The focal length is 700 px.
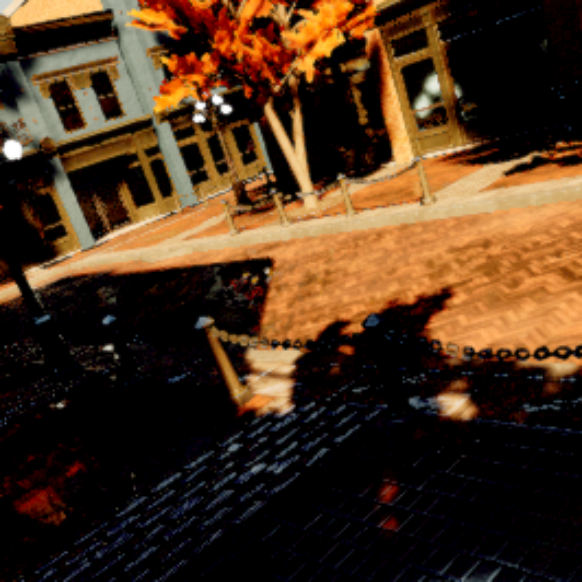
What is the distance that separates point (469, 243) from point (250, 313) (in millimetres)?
3238

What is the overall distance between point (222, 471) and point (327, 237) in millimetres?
9077

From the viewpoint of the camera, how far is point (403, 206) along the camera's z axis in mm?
13482

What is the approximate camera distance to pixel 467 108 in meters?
18.3

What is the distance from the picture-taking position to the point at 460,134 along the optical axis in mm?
18537

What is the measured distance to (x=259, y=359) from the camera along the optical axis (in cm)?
752

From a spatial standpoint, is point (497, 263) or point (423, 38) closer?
point (497, 263)

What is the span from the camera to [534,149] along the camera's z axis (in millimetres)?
14735

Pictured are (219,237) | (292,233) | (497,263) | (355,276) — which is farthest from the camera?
(219,237)

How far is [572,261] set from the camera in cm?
771

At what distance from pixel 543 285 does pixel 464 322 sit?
999 millimetres

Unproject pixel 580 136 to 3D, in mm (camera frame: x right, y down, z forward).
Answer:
(5912, -3075, 14561)

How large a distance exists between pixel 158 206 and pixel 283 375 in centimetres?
2418

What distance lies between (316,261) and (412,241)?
1787 mm

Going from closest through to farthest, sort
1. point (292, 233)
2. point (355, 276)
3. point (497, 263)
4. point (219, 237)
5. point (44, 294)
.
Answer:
1. point (497, 263)
2. point (355, 276)
3. point (292, 233)
4. point (219, 237)
5. point (44, 294)

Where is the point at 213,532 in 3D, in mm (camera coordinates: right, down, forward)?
(-500, 1581, 4426)

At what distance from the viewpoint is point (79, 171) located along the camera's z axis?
28889 mm

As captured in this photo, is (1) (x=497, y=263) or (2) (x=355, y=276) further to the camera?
(2) (x=355, y=276)

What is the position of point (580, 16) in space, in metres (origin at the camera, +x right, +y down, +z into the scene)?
(6.10, -5.68, 15.29)

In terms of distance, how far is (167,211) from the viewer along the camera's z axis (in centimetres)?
3020

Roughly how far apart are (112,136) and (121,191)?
234cm

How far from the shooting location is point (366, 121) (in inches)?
814

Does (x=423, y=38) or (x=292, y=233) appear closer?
(x=292, y=233)
